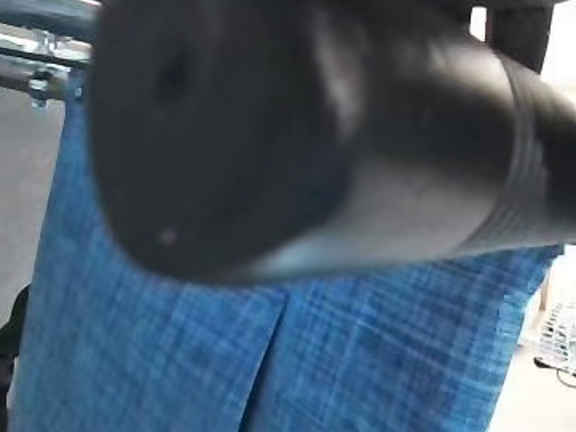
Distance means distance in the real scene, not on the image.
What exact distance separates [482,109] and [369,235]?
0.069 feet

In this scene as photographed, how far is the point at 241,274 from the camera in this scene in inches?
1.72

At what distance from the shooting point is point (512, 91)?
0.187 feet

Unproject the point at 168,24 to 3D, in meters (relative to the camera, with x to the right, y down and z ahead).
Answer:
(-0.011, -0.017, 0.046)

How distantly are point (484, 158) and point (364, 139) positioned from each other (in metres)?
0.023

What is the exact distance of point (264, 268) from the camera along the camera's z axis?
4.3cm

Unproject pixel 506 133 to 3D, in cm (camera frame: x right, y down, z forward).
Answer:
(2.7, -1.0, 5.6)

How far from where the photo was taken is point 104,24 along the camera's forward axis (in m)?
0.053

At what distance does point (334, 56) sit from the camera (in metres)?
0.039

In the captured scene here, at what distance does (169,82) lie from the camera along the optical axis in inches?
1.81

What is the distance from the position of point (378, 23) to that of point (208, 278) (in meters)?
0.029

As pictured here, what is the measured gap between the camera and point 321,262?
46mm

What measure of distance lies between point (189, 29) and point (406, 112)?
21mm

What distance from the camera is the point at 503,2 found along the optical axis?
0.071 m

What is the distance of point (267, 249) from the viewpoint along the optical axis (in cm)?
4.1

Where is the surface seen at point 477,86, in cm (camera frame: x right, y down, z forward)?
(2.2, -1.5, 5.3)
